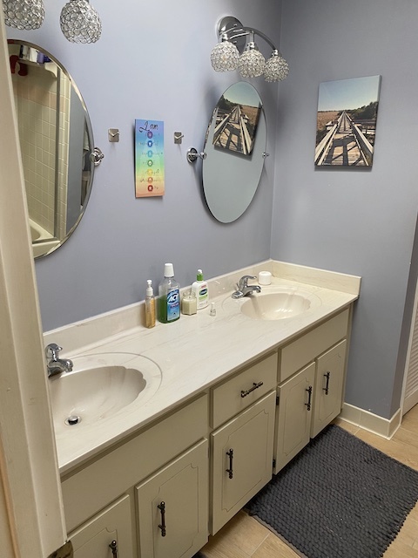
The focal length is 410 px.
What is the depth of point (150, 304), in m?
1.62
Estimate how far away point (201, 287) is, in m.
1.83
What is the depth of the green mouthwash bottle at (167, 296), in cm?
168.4
